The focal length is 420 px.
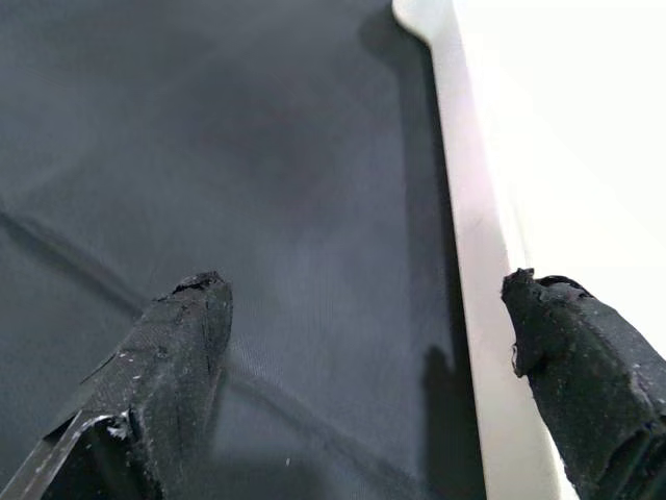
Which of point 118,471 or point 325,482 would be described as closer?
point 118,471

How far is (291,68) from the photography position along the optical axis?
198 mm

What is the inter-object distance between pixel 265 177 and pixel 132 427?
117mm

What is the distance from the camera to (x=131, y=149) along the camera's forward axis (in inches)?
6.33

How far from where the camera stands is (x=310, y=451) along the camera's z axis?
5.06 inches

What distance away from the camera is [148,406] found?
6.1cm

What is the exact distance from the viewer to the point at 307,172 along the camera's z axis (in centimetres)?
17.7

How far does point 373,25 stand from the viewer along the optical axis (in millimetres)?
233

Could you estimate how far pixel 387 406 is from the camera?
0.141 meters

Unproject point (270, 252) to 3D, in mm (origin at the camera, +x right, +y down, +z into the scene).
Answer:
(-23, 3, 153)

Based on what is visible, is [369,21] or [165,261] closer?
[165,261]

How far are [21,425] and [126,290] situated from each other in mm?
43

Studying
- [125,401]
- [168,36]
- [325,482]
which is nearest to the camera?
[125,401]

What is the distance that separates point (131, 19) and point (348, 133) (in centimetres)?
11.6

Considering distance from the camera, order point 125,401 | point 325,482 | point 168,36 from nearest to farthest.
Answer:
1. point 125,401
2. point 325,482
3. point 168,36

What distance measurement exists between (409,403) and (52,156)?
6.13 inches

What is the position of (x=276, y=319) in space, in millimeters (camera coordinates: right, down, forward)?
(-20, 26, 147)

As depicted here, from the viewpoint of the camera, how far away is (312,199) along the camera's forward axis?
0.567 ft

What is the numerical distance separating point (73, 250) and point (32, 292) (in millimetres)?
17

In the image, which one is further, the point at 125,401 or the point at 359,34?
the point at 359,34

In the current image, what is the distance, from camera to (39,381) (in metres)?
0.116

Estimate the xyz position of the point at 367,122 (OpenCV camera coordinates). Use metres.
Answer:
(0.016, -0.059, 0.203)

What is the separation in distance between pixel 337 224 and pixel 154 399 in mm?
118
